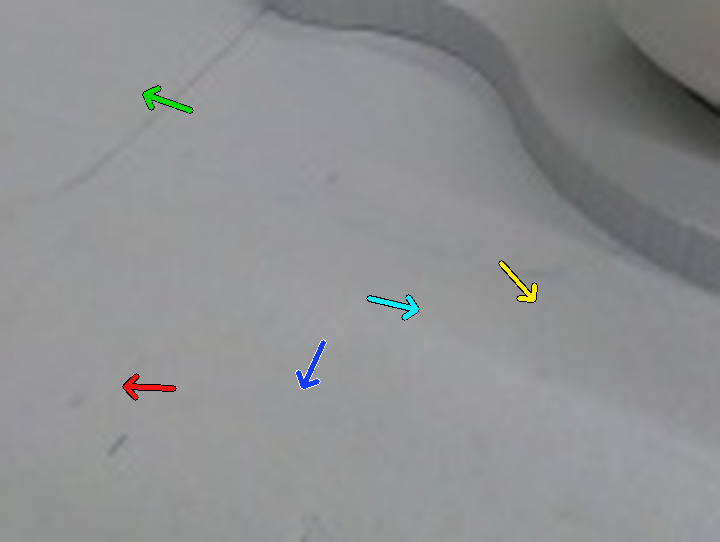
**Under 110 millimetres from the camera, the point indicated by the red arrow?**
no

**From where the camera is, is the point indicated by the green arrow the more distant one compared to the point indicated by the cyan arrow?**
yes

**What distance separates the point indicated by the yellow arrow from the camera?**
approximately 245 millimetres

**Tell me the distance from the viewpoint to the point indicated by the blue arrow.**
approximately 230 millimetres

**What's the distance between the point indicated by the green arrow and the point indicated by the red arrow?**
approximately 101 millimetres

